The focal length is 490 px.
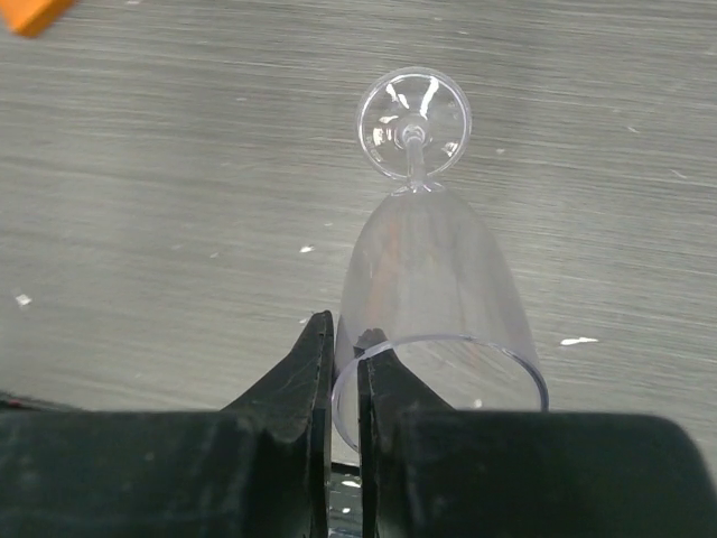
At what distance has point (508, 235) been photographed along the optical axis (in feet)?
1.259

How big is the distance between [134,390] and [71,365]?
0.220ft

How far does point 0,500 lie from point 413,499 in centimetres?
2.7

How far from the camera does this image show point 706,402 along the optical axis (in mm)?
389

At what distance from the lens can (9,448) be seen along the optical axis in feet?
0.108

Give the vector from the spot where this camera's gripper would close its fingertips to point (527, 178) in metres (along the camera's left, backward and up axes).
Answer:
(-0.134, -0.224, 0.087)

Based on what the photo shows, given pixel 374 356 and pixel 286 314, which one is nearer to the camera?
pixel 374 356

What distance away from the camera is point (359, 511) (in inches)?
2.47

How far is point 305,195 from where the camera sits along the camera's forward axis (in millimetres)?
397

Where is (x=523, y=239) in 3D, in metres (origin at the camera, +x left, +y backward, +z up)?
(-0.130, -0.382, 0.023)

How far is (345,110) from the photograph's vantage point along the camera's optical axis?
1.248ft

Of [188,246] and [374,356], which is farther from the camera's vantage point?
[188,246]

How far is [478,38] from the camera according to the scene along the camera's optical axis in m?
0.359

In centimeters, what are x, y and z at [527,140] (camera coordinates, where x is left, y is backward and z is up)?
(-12.8, -36.8, 9.8)

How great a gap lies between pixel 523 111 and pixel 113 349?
0.410 m

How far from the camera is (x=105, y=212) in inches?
16.63

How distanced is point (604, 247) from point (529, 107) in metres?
0.123

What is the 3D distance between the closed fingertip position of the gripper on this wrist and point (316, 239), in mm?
259

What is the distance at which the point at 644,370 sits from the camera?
390 mm

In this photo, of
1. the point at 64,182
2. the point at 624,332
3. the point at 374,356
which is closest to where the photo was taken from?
the point at 374,356

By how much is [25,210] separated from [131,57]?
0.559 feet

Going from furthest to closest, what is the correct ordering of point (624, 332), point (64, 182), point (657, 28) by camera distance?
point (64, 182) → point (624, 332) → point (657, 28)

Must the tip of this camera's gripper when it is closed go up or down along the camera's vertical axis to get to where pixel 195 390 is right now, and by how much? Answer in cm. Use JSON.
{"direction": "down", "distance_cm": 9.5}

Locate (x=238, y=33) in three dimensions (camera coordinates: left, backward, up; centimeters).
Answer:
(9.5, -37.9, 18.5)

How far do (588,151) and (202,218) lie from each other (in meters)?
0.314

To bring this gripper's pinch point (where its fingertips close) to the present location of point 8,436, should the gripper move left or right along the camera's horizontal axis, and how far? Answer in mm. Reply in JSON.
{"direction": "left", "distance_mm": 21}
